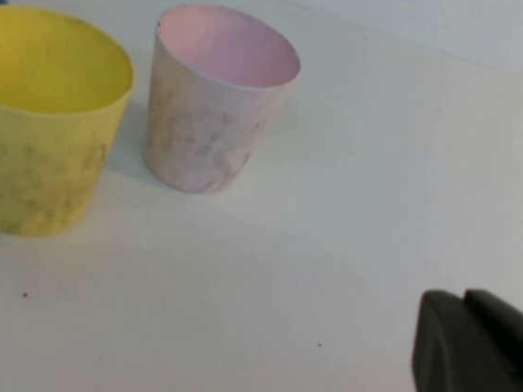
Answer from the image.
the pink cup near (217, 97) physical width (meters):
0.080
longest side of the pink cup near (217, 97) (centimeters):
12.1
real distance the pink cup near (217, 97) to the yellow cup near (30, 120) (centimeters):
10.5
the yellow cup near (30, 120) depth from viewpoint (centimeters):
24.2
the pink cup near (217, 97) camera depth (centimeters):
31.1
